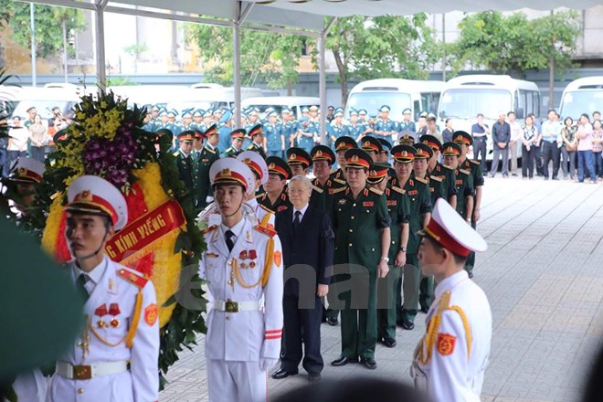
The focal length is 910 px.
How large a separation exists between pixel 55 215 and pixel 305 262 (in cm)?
301

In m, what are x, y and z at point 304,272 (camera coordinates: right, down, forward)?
(0.02, 0.56, 7.08)

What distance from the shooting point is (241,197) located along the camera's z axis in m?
5.32

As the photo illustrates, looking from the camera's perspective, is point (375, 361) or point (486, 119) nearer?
point (375, 361)

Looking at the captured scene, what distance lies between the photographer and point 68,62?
33.1 metres

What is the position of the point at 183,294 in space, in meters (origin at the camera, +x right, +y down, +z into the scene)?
(-0.59, 0.47, 4.54)

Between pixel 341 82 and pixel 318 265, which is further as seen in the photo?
pixel 341 82

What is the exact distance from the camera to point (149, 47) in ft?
130

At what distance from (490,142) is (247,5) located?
51.2 feet

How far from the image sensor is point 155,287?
442 cm

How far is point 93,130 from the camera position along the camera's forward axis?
4418 millimetres

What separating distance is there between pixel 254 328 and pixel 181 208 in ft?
3.02

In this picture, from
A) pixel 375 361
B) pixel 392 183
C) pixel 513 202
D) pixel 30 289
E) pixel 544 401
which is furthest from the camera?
pixel 513 202

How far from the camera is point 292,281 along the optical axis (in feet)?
23.3

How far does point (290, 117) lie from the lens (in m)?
27.7

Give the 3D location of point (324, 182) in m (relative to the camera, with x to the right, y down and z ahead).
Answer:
(0.23, -0.19, 8.97)

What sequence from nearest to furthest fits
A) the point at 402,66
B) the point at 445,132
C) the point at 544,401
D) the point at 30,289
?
the point at 30,289 < the point at 544,401 < the point at 445,132 < the point at 402,66

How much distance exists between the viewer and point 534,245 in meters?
14.0

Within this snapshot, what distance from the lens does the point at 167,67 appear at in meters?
40.8

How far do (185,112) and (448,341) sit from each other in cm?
2344

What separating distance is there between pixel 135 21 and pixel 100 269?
124ft

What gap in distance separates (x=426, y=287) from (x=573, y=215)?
29.5ft

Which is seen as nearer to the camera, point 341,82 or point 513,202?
point 513,202
